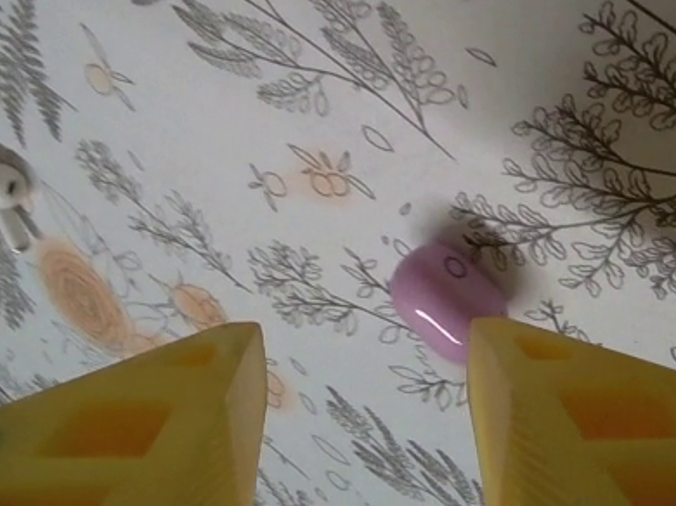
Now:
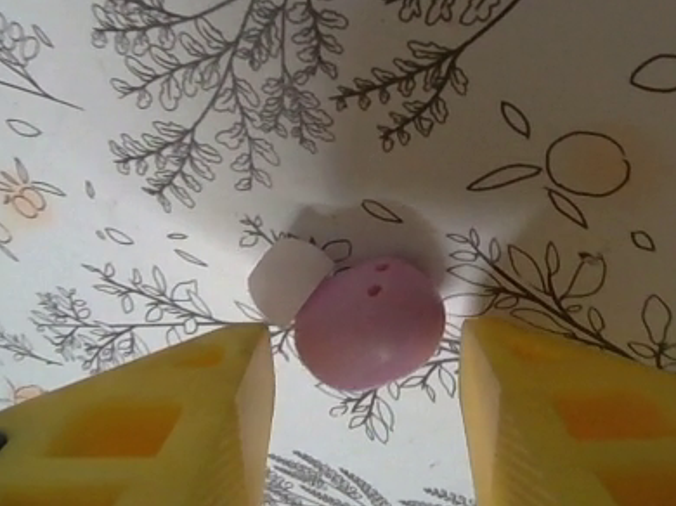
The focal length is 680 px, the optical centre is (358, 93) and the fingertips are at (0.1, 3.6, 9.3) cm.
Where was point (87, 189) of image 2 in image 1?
[403, 207]
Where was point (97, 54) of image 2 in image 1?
[509, 137]
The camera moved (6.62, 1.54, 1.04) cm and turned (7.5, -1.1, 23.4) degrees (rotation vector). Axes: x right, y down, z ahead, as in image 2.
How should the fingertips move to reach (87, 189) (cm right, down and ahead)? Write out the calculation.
Same point in image 1: (403, 207)
Lens distortion: small
Corrected for the turn = (403, 207) rotated by (-7.5, 1.1, -23.4) degrees = (478, 268)
Parallax in x = 478 − 87 = 391 px
Pixels from centre = 478 − 358 = 120 px
Depth = (focal length × move right − pixels from centre × move ahead) ÷ parallax = (680 × 6.62 − 120 × 1.04) ÷ 391 = (4501.6 − 124.8) ÷ 391 = 4376.8 ÷ 391 = 11.2 cm
Right of the camera = (x − centre x) × depth ÷ focal length = (87 − 358) × 11.2 ÷ 680 = -4.5 cm
Down from the camera = (y − centre y) × depth ÷ focal length = (189 − 93) × 11.2 ÷ 680 = 1.6 cm
Offset = (right, down, depth) − fingertips = (-4.5, 1.6, 11.2) − (0.1, 3.6, 9.3) = (-4.6, -2.0, 1.9) cm
If I closed now, would that point be between the fingertips? no
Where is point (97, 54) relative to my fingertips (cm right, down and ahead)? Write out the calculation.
Same point in image 1: (509, 137)
Lens distortion: small
Corrected for the turn = (509, 137) rotated by (-7.5, 1.1, -23.4) degrees = (547, 158)
Parallax in x = 547 − 97 = 450 px
Pixels from centre = 547 − 358 = 189 px
Depth = (focal length × move right − pixels from centre × move ahead) ÷ parallax = (680 × 6.62 − 189 × 1.04) ÷ 450 = (4501.6 − 196.56) ÷ 450 = 4305.04 ÷ 450 = 9.6 cm
Right of the camera = (x − centre x) × depth ÷ focal length = (97 − 358) × 9.6 ÷ 680 = -3.7 cm
Down from the camera = (y − centre y) × depth ÷ focal length = (54 − 93) × 9.6 ÷ 680 = -0.6 cm
Offset = (right, down, depth) − fingertips = (-3.7, -0.6, 9.6) − (0.1, 3.6, 9.3) = (-3.8, -4.2, 0.3) cm
If I closed now, would that point be between the fingertips? no
